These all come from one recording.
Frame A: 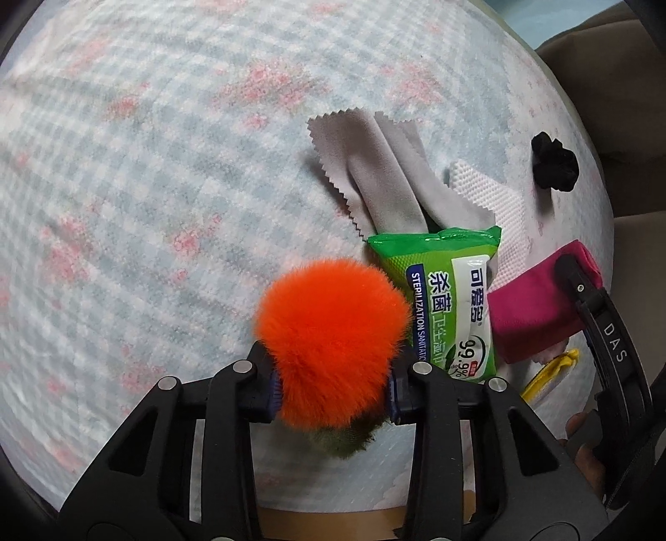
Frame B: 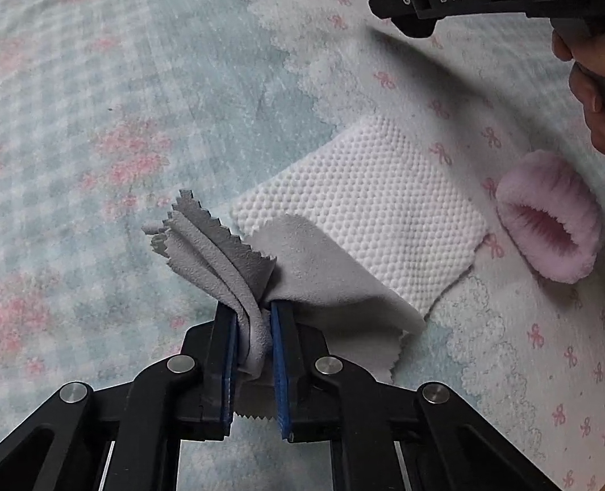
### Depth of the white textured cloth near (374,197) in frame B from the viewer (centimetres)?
17.2 cm

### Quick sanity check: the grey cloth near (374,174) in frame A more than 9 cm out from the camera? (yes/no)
Yes

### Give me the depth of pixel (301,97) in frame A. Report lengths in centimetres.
12.9 cm

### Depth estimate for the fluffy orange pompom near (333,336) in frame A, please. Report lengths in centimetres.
7.5 cm

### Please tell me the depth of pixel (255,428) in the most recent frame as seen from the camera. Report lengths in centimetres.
13.7 cm

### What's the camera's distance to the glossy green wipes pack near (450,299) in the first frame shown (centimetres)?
11.2 cm

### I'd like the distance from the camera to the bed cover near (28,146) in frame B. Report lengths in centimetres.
15.5 cm

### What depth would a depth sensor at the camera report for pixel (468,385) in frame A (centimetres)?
6.9 cm

